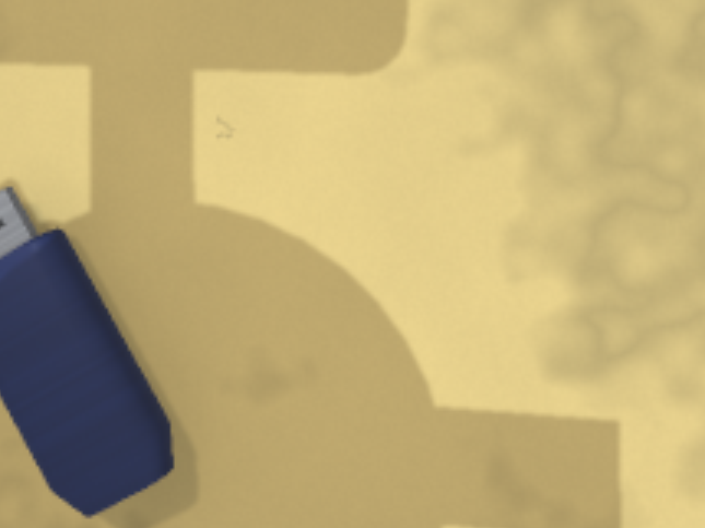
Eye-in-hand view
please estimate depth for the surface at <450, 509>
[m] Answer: 0.162 m.
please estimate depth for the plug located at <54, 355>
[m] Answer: 0.157 m.
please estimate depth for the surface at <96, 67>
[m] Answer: 0.159 m.
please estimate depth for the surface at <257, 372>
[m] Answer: 0.163 m.
